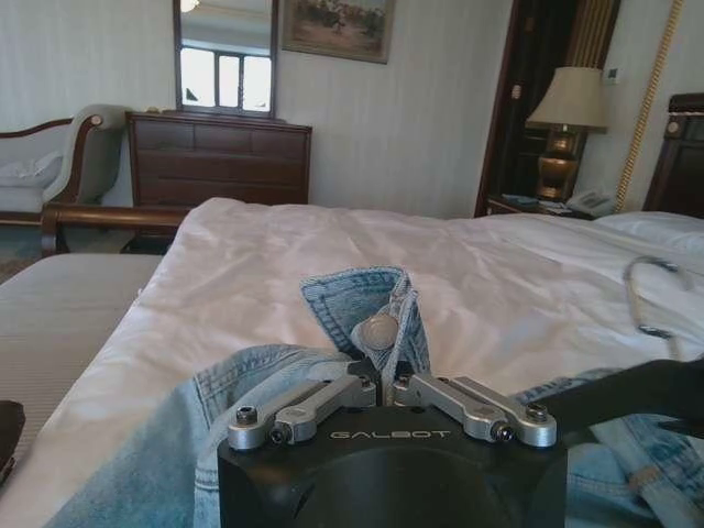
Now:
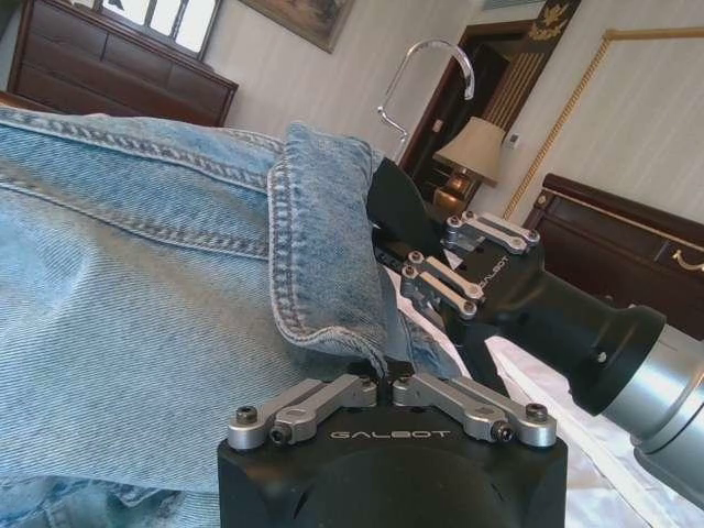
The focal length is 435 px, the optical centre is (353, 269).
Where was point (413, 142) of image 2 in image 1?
[495, 118]
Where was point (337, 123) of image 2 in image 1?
[412, 128]
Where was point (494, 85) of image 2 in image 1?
[570, 24]
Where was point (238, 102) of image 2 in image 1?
[316, 143]
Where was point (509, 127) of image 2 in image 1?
[603, 62]
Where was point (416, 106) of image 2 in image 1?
[487, 80]
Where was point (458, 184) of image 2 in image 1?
[562, 144]
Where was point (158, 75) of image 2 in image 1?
[242, 144]
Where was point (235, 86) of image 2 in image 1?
[309, 129]
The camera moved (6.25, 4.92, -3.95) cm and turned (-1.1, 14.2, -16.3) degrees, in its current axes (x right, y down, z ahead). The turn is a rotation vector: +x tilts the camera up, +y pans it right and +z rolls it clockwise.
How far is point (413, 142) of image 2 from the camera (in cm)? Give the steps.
Same point in image 1: (495, 118)
Lens distortion: small
Without the rotation = (495, 118) rotated by (1.1, -14.2, 16.3) degrees = (420, 147)
Disparity in x = 420 − 413 = 7 px, too small to triangulate
Depth ≈ 383.4 cm
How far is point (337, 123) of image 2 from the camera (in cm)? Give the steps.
Same point in image 1: (412, 128)
Lens distortion: small
Without the rotation = (412, 128) rotated by (1.1, -14.2, 16.3) degrees = (343, 128)
Disparity in x = 343 − 337 = 6 px, too small to triangulate
Depth ≈ 364.6 cm
